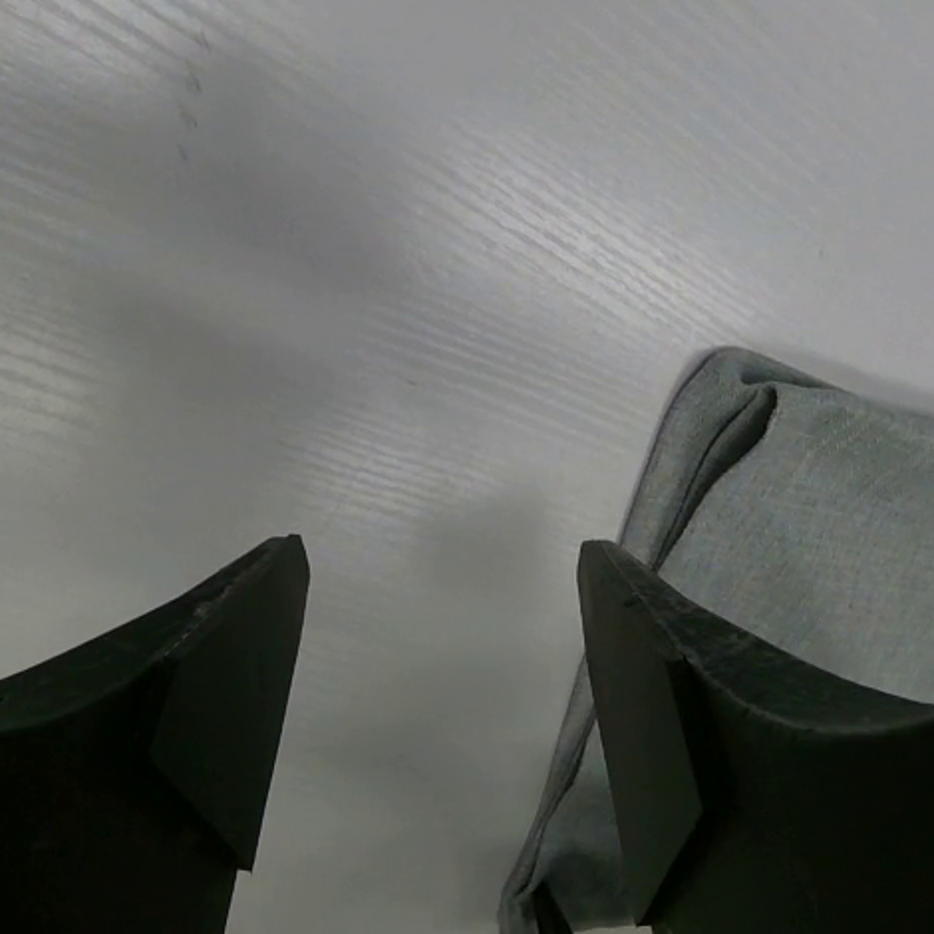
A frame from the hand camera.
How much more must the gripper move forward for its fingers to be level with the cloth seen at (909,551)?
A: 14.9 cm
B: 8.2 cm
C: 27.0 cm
B
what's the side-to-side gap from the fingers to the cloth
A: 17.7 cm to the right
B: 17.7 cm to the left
A
